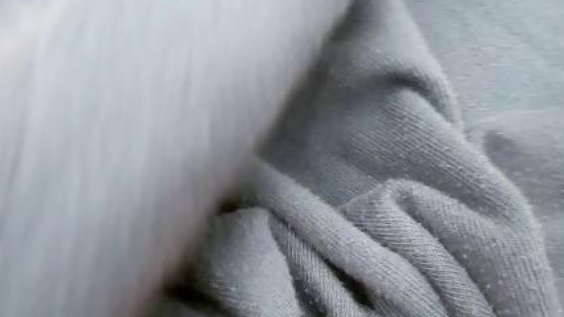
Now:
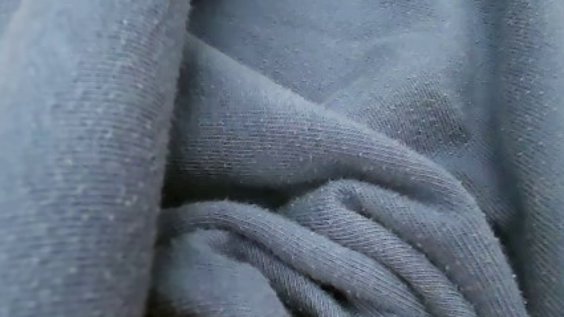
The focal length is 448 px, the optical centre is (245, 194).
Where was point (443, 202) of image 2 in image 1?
moved
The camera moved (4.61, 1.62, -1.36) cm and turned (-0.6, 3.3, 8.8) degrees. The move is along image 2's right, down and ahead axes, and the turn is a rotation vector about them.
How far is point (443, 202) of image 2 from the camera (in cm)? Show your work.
Match in image 1: it moved, so can't triangulate
Estimated depth: about 9.1 cm
